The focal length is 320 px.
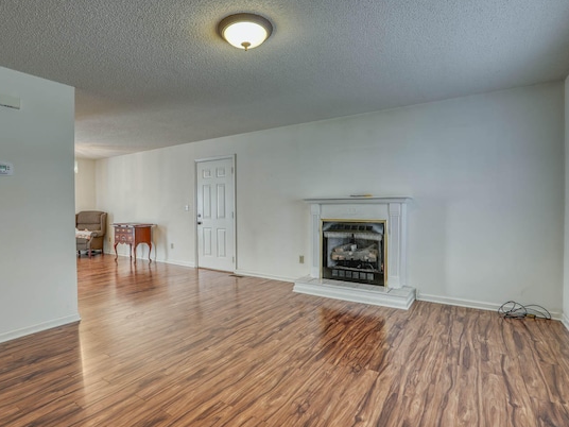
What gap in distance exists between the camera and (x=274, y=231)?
500cm

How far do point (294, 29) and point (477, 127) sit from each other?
8.20ft

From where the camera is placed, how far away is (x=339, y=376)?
2165mm

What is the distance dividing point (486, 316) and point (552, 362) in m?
0.99

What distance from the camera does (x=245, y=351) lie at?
2505 mm

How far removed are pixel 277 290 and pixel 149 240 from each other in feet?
11.3

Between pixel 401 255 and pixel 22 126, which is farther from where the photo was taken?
pixel 401 255

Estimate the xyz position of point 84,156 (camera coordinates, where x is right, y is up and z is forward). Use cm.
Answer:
(-459, 130, 705)

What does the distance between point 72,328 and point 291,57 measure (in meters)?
3.11

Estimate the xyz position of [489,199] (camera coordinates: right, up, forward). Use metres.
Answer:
(2.18, 0.15, 3.60)

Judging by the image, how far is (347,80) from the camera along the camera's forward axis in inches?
122

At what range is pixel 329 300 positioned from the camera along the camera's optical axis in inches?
154

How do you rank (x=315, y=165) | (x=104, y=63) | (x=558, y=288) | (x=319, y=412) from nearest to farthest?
(x=319, y=412), (x=104, y=63), (x=558, y=288), (x=315, y=165)

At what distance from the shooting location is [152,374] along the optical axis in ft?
6.94

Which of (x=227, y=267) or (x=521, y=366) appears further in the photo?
(x=227, y=267)

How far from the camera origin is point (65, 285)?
9.87 ft

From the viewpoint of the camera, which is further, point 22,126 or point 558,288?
point 558,288

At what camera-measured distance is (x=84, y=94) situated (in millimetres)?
3217

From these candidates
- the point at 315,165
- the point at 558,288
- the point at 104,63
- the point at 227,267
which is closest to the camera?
the point at 104,63

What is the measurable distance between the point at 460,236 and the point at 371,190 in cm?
112

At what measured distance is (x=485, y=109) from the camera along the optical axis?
11.8ft

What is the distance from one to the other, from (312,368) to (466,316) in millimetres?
2006

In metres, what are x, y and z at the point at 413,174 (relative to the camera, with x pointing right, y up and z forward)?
(1.53, 0.47, 3.98)
